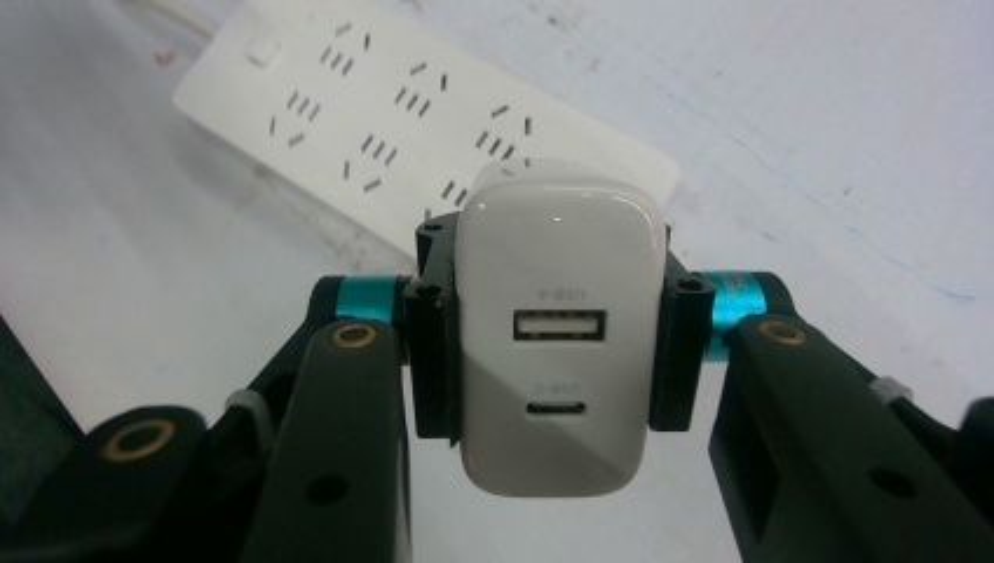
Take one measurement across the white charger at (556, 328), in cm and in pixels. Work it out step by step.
Real size ≈ 3.4 cm
Endpoints: (460, 328), (655, 328)
Size in pixels = 655 - 460 = 195 px
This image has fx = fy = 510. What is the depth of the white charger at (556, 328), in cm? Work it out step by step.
Depth = focal length × real size / size in pixels = 510 × 3.4 / 195 = 8.9 cm
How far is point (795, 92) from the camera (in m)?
0.228
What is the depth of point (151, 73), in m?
0.271
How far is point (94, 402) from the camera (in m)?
0.237
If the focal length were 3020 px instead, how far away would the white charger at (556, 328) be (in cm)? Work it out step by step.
Depth = focal length × real size / size in pixels = 3020 × 3.4 / 195 = 52.7 cm
